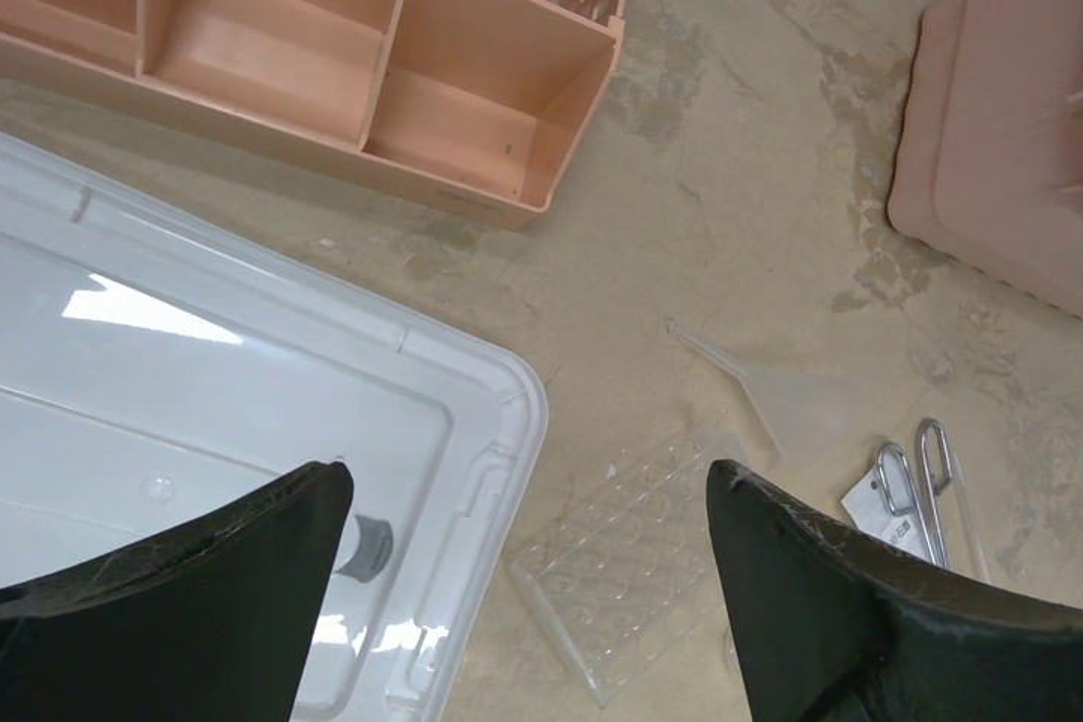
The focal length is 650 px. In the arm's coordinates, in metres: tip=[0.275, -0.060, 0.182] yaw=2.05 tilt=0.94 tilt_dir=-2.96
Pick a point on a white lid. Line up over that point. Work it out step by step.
White lid: pixel (160, 364)
Where the gripper would land: (402, 437)
Error right in the image ≈ -0.100 m
Error up in the image ≈ 0.032 m
Image right, in the arm's axes = (cos(yaw), sin(yaw)) = (cos(2.05), sin(2.05)) = (-0.461, 0.887)
Image up, in the arm's axes = (-sin(yaw), cos(yaw)) = (-0.887, -0.461)
Move = error right × image right + error up × image up = -0.100 × (-0.461, 0.887) + 0.032 × (-0.887, -0.461) = (0.018, -0.103) m
New position = tip + move = (0.275, -0.060) + (0.018, -0.103) = (0.293, -0.163) m
Distance to move = √(0.018² + (-0.103)²) = 0.105 m
Already lined up (within 0.02 m)? 0.105 ≥ 0.02, so no
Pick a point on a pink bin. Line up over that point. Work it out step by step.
Pink bin: pixel (1032, 191)
Where the gripper would land: (402, 437)
Error right in the image ≈ 0.296 m
Error up in the image ≈ 0.125 m
Image right, in the arm's axes = (cos(yaw), sin(yaw)) = (cos(2.05), sin(2.05)) = (-0.461, 0.887)
Image up, in the arm's axes = (-sin(yaw), cos(yaw)) = (-0.887, -0.461)
Move = error right × image right + error up × image up = 0.296 × (-0.461, 0.887) + 0.125 × (-0.887, -0.461) = (-0.247, 0.205) m
New position = tip + move = (0.275, -0.060) + (-0.247, 0.205) = (0.028, 0.145) m
Distance to move = √((-0.247)² + 0.205²) = 0.321 m
Already lined up (within 0.02 m)? 0.321 ≥ 0.02, so no
